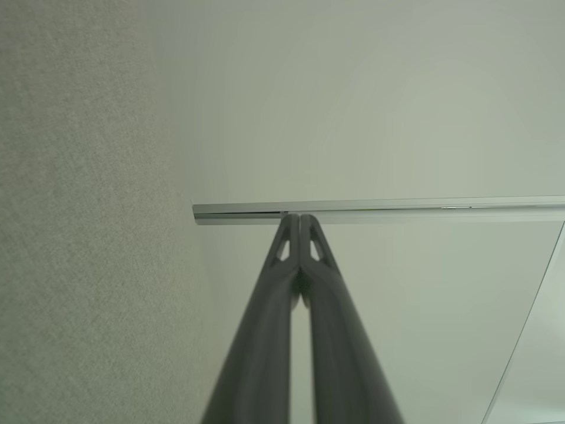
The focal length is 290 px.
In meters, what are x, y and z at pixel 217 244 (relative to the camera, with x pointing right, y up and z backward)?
(-0.180, -0.088, -0.827)

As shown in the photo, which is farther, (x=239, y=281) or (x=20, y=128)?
(x=239, y=281)

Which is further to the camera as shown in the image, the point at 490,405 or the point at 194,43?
the point at 490,405

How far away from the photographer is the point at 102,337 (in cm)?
23.1

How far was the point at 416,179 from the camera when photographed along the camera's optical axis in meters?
0.696

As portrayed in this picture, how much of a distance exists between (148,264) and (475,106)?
71.3 cm

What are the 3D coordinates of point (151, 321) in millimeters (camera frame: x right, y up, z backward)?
(-130, -108, -300)

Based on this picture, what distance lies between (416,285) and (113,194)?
2.715ft

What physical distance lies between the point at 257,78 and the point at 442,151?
46.3 centimetres

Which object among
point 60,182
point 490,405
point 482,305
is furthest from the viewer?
point 490,405

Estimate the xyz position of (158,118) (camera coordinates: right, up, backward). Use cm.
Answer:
(-14.2, 10.8, -34.0)

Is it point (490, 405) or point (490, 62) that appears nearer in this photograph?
point (490, 62)

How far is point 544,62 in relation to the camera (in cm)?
55.4

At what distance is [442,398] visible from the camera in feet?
3.423

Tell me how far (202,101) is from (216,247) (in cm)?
38.8

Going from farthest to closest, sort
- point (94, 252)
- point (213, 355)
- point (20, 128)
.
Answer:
point (213, 355) > point (94, 252) > point (20, 128)

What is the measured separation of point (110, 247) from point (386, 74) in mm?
604

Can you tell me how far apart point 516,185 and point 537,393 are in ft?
2.807

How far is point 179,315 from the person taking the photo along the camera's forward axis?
0.362 metres

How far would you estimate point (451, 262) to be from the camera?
0.792 meters

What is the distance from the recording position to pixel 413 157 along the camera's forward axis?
672 millimetres

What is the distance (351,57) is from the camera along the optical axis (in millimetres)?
591

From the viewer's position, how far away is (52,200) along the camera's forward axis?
7.56 inches
